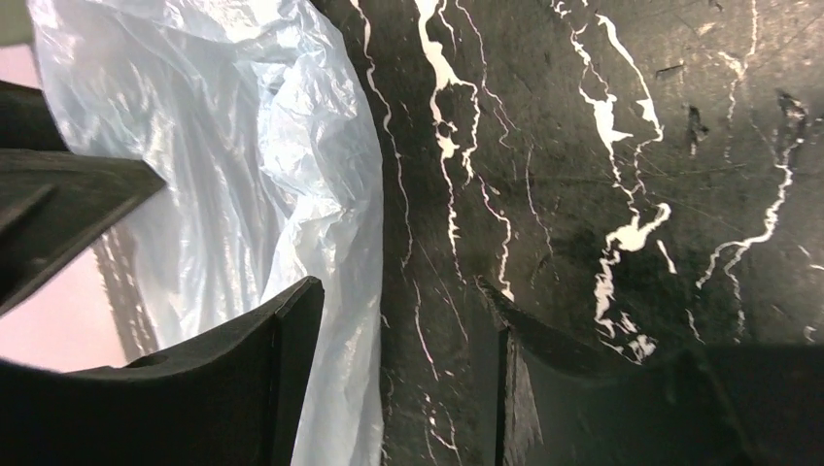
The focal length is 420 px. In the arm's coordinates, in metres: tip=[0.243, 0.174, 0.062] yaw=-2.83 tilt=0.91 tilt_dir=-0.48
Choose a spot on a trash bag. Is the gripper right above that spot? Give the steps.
Trash bag: pixel (189, 70)
Spot straight below the gripper: (471, 253)
Gap right in the image ≈ -0.108 m
Gap up in the image ≈ 0.079 m
Image right, in the arm's axes = (cos(yaw), sin(yaw)) = (cos(-2.83), sin(-2.83)) = (-0.952, -0.307)
Image up, in the arm's axes = (-sin(yaw), cos(yaw)) = (0.307, -0.952)
Move = gap right * image right + gap up * image up = -0.108 * (-0.952, -0.307) + 0.079 * (0.307, -0.952) = (0.127, -0.042) m
New position = tip + move = (0.243, 0.174) + (0.127, -0.042) = (0.370, 0.132) m
Length of the move = sqrt(0.127^2 + (-0.042)^2) = 0.134 m
Lined up (within 0.02 m)? 0.134 >= 0.02, so no
